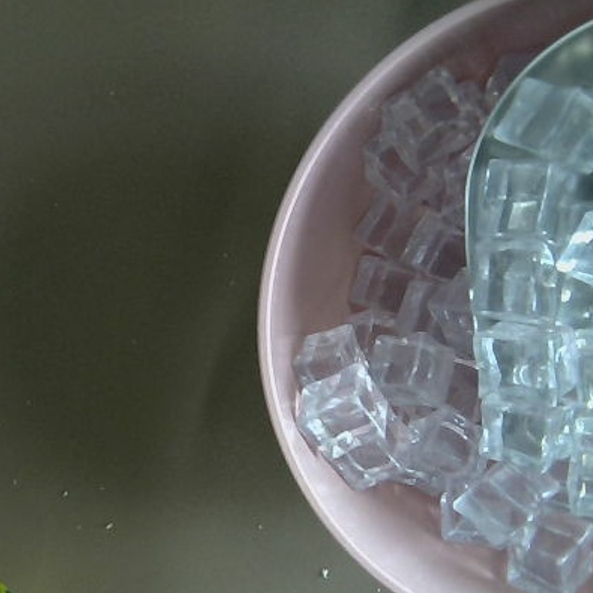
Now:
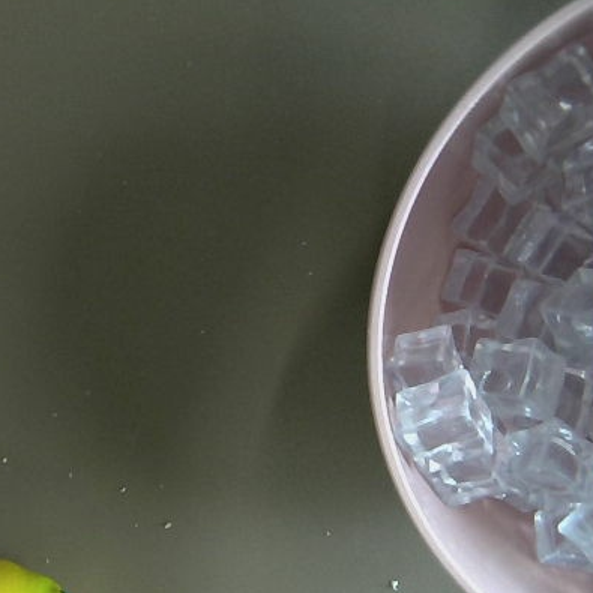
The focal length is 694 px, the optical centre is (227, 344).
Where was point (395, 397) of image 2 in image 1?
[302, 390]
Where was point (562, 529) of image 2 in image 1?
[456, 506]
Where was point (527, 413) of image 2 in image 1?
[423, 402]
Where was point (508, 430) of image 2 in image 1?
[411, 419]
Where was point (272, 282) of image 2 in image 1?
[197, 292]
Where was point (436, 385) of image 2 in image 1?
[337, 378]
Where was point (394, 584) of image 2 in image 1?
[324, 573]
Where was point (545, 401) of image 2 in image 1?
[437, 389]
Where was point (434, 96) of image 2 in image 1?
hidden
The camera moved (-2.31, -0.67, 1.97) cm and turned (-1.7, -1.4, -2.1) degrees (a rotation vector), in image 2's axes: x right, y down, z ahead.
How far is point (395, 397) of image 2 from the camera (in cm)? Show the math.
Match in image 1: (302, 390)
Lens distortion: small
Without the rotation = (302, 390) rotated by (1.7, 1.4, 2.1) degrees = (318, 372)
Disparity in x = 318 − 395 = -77 px
Pixels from centre = 318 − 227 = 91 px
Depth = (focal length × move right − pixels from centre × move ahead) / disparity = (694 × (-2.31) − 91 × 1.97) / (-77) = (-1603.14 − 179.27) / (-77) = -1782.41 / (-77) = 23.1 cm
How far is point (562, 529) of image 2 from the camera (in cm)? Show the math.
Match in image 1: (456, 506)
Lens distortion: small
Without the rotation = (456, 506) rotated by (1.7, 1.4, 2.1) degrees = (468, 494)
Disparity in x = 468 − 562 = -94 px
Pixels from centre = 468 − 227 = 241 px
Depth = (focal length × move right − pixels from centre × move ahead) / disparity = (694 × (-2.31) − 241 × 1.97) / (-94) = (-1603.14 − 474.77) / (-94) = -2077.91 / (-94) = 22.1 cm
